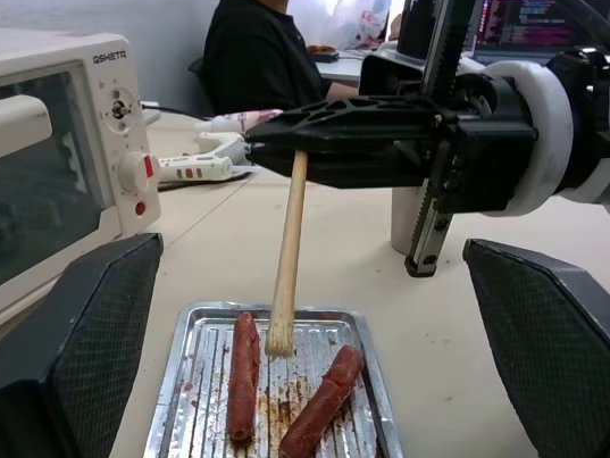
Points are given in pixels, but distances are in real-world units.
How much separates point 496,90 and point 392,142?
4.6 cm

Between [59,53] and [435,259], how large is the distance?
28.0cm

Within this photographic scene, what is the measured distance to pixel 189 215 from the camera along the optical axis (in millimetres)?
486

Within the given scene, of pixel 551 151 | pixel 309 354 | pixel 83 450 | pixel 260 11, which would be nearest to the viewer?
pixel 83 450

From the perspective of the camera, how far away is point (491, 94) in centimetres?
18.5

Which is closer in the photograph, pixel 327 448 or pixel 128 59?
pixel 327 448

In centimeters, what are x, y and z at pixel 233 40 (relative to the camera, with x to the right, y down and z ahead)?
(-15.7, -41.5, 96.5)

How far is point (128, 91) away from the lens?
363 mm

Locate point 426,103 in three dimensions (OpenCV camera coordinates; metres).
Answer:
(0.052, -0.054, 0.193)

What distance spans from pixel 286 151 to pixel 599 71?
0.124 m

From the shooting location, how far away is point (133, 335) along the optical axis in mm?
81

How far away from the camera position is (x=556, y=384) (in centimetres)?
7.3

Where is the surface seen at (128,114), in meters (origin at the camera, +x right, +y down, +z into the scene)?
(-0.150, -0.098, 0.370)

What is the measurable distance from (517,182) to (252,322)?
195mm

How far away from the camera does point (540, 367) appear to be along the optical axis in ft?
0.254

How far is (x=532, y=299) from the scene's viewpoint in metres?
0.080

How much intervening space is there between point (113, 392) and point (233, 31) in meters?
1.008

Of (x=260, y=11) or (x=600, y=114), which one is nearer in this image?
(x=600, y=114)

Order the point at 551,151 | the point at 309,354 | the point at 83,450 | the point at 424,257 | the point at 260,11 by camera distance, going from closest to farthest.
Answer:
the point at 83,450, the point at 551,151, the point at 424,257, the point at 309,354, the point at 260,11

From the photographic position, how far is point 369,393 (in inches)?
10.69

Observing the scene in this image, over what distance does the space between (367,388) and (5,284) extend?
9.81 inches

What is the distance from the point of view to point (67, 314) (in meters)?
0.062

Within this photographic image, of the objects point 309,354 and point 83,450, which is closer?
point 83,450
